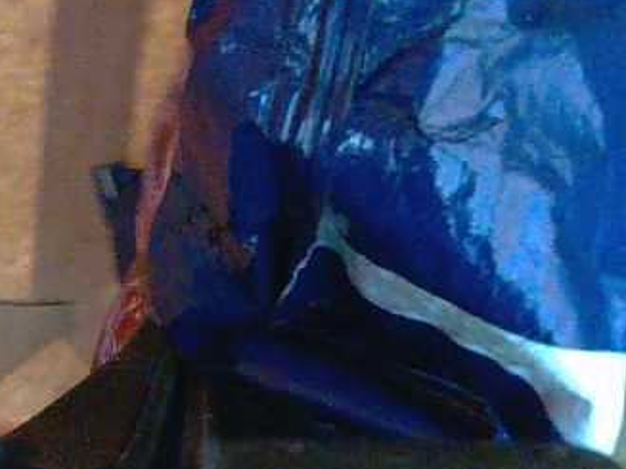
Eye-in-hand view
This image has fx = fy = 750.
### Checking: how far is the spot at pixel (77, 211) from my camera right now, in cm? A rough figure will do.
Approx. 24 centimeters.

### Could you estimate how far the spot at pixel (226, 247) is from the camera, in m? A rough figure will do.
Approx. 0.10 meters.

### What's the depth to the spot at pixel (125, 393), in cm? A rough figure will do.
Approx. 9 centimeters.

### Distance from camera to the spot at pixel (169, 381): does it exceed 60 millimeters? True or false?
True.

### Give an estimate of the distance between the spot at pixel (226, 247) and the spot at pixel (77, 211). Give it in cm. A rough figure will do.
Approx. 16 centimeters.

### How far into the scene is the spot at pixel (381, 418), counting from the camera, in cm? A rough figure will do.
Approx. 10 centimeters.

